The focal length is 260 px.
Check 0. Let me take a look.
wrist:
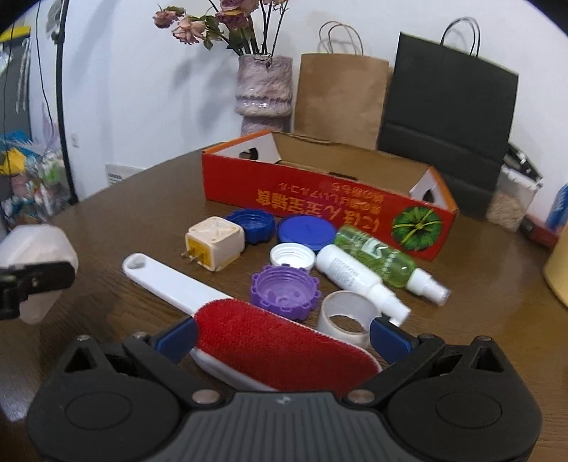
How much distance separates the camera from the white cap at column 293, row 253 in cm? 24.9 cm
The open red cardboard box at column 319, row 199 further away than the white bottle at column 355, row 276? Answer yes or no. yes
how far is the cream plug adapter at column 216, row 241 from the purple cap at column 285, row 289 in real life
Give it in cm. 7.6 cm
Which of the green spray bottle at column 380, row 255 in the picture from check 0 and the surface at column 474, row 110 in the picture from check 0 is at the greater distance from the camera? the surface at column 474, row 110 in the picture from check 0
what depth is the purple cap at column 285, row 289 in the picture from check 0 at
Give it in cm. 20.7 cm
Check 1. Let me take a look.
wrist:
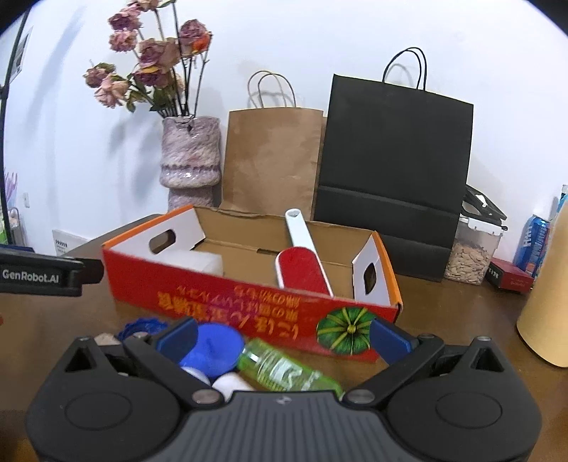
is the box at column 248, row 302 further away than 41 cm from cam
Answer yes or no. no
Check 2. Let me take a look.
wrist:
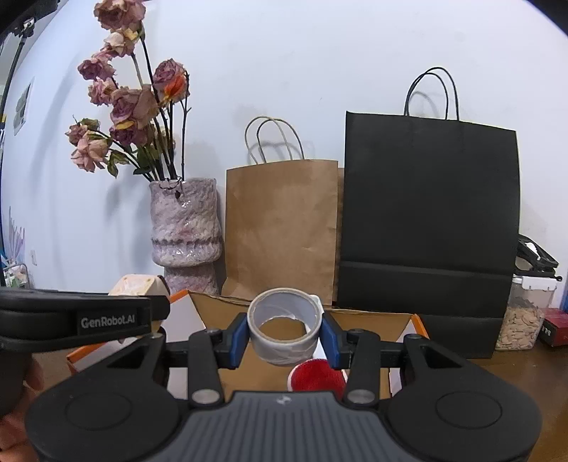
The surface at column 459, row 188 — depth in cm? 27.4 cm
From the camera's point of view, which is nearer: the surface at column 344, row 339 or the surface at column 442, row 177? the surface at column 344, row 339
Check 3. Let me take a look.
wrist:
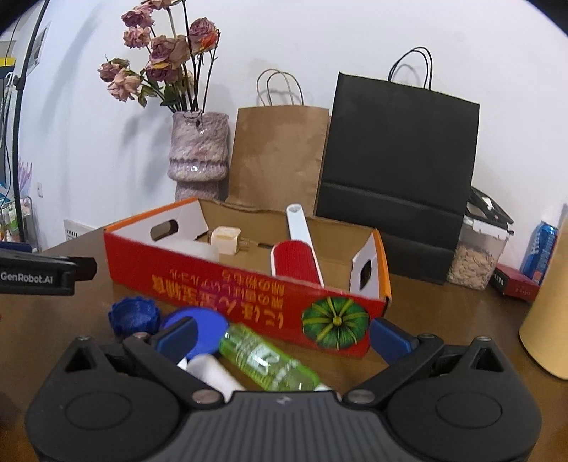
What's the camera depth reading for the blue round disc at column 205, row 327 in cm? 23.0 cm
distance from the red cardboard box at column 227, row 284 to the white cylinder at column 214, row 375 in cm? 9.2 cm
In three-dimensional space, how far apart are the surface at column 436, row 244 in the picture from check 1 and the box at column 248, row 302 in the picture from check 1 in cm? 34.7 cm
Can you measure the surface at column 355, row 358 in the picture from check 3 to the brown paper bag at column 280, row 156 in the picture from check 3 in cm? 38.7 cm
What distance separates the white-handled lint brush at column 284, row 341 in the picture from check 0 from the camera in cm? 15.4 cm
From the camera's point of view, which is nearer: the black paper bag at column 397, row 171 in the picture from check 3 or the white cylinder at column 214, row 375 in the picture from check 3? the white cylinder
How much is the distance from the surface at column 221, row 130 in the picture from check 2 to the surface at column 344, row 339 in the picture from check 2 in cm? 49.4 cm
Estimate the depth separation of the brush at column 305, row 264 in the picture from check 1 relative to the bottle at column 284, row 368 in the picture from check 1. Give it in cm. 12.2 cm
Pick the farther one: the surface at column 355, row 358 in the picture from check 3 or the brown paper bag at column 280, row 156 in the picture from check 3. the brown paper bag at column 280, row 156 in the picture from check 3
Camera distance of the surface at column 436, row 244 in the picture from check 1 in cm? 40.7 cm
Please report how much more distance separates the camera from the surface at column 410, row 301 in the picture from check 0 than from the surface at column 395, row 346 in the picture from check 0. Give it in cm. 12.9 cm
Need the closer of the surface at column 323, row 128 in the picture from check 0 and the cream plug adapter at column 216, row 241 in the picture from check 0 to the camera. the cream plug adapter at column 216, row 241 in the picture from check 0
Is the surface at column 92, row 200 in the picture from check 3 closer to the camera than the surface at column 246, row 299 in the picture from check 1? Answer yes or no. no
